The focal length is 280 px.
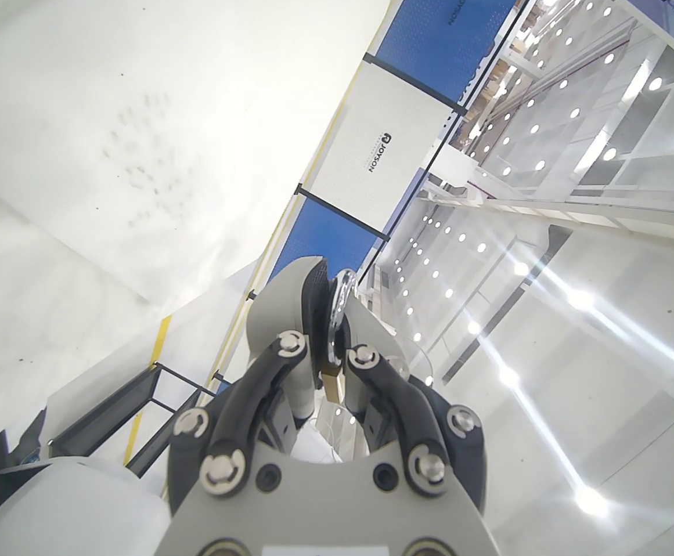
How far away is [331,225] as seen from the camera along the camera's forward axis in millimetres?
3207

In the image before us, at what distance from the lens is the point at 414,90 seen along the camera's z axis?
8.633 ft

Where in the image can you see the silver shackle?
(340,302)

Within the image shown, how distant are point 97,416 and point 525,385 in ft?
29.161

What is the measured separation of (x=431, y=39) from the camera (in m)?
2.474

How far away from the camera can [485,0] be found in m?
2.285

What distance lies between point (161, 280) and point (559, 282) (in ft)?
31.021

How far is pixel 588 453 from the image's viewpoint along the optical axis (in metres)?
5.448

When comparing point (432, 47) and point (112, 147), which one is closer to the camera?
point (112, 147)

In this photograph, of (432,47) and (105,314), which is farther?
(432,47)

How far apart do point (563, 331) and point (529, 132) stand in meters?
7.152

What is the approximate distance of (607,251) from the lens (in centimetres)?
643.2

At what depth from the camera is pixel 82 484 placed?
1.149ft

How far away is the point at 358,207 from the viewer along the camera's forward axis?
3.076 meters

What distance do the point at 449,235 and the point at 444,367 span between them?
5041 millimetres

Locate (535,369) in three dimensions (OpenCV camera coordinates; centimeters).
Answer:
(528.5, 244.5, 713.5)

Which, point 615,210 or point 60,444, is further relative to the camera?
point 615,210

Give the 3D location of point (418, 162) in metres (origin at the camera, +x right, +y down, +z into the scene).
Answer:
(0.830, -1.167, 2.832)
